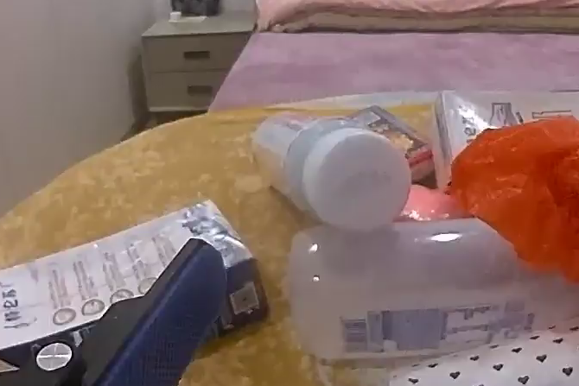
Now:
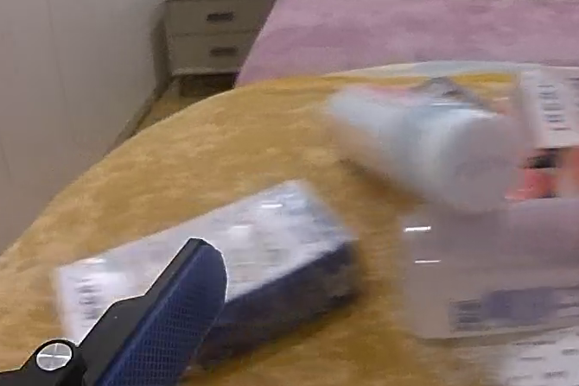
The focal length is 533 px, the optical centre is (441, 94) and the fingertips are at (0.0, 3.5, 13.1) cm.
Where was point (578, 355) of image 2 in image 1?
[467, 379]
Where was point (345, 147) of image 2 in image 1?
[267, 172]
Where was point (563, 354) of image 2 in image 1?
[452, 378]
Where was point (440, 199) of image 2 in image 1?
[322, 218]
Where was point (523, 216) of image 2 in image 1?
[416, 235]
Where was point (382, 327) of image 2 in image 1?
[283, 345]
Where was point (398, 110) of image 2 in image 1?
[300, 133]
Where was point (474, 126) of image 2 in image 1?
[357, 144]
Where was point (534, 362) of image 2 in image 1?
[421, 385]
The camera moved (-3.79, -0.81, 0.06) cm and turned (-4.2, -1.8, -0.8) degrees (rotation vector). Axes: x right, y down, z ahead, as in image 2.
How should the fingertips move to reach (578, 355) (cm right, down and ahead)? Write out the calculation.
Same point in image 1: (467, 379)
Lens distortion: too large to triangulate
Depth ≈ 17.0 cm
Right of the camera ≈ 4.9 cm
Down from the camera ≈ 9.4 cm
From the fingertips = (right, down, depth) - fingertips = (4.9, 9.4, 17.0) - (0.0, 3.5, 13.1) = (4.9, 5.9, 3.9) cm
Between the fingers? no
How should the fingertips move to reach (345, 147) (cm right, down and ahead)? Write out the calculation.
Same point in image 1: (267, 172)
Lens distortion: too large to triangulate
Depth ≈ 31.1 cm
Right of the camera = (x - centre x) × depth / focal length = (345 - 441) × 31.1 / 533 = -5.6 cm
Down from the camera = (y - centre y) × depth / focal length = (147 - 94) × 31.1 / 533 = 3.1 cm
From the fingertips = (right, down, depth) - fingertips = (-5.6, 3.1, 31.1) - (0.0, 3.5, 13.1) = (-5.6, -0.4, 18.0) cm
Between the fingers? no
